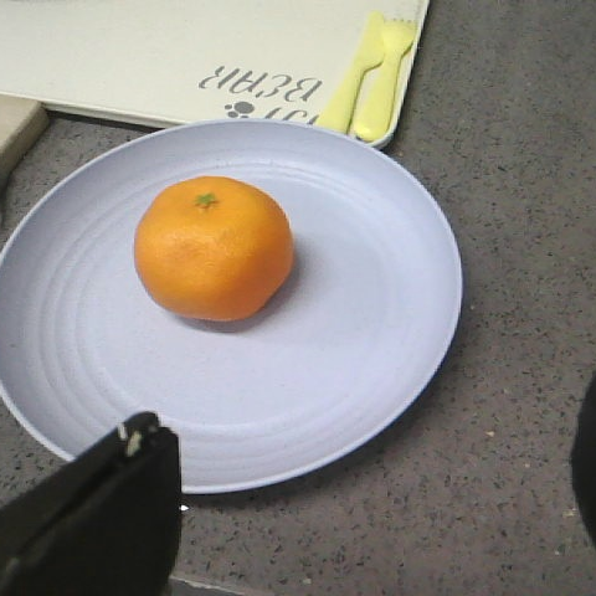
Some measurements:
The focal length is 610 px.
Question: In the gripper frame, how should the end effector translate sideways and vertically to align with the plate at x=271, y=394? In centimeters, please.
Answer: Left by 4.6cm / down by 8.0cm.

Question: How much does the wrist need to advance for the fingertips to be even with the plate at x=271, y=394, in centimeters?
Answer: 15.5cm.

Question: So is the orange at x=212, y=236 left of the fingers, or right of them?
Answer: Left.

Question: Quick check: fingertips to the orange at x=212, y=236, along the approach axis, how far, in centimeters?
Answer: 16.3cm.

